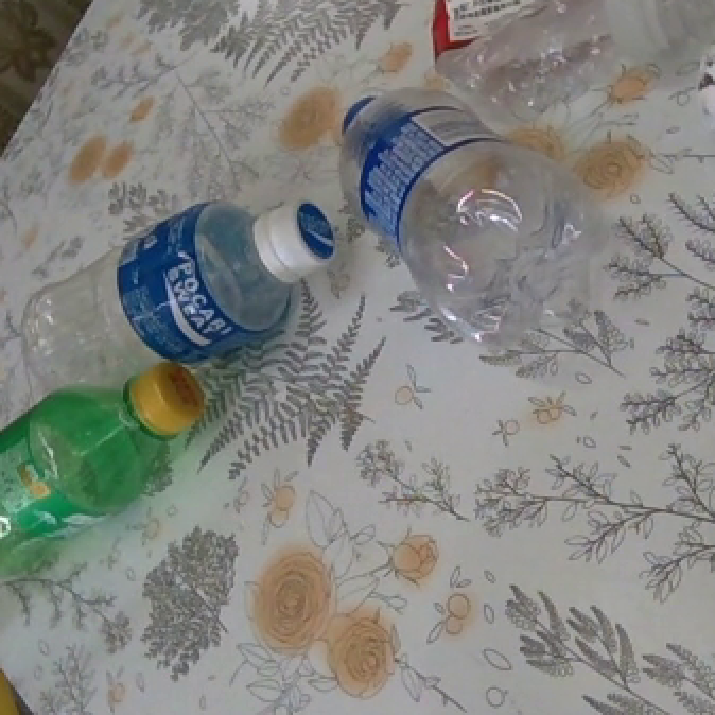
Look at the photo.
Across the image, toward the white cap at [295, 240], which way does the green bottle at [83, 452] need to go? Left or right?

Right

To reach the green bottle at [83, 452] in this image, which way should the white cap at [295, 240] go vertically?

Down

